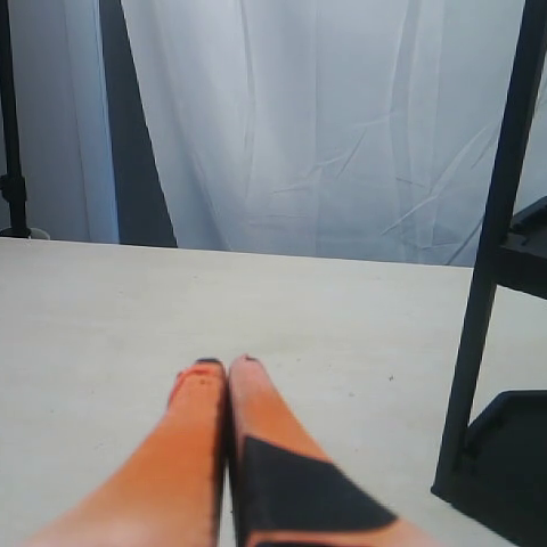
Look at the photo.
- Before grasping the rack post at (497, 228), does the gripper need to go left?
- no
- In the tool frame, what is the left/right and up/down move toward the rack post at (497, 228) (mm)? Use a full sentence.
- Aligning the claw with the rack post at (497, 228) in the gripper's frame takes 148 millimeters to the right and 25 millimeters down.
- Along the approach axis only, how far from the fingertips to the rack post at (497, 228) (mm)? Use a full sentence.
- Only counting the approach direction, the rack post at (497, 228) is forward of the fingertip plane by 189 millimeters.
